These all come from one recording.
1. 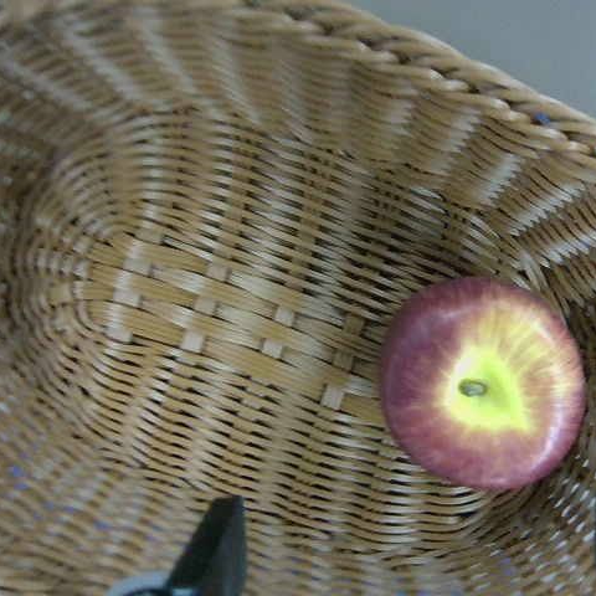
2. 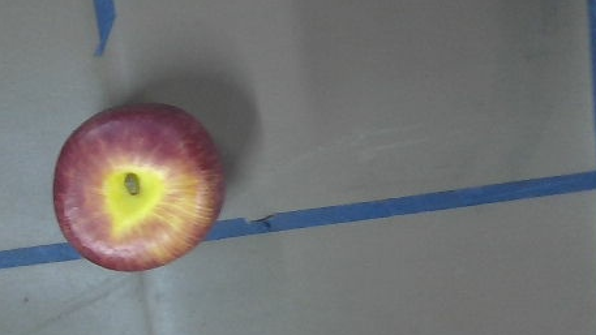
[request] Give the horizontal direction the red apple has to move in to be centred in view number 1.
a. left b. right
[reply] a
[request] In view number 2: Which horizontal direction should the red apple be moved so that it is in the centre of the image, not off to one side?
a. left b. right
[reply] b
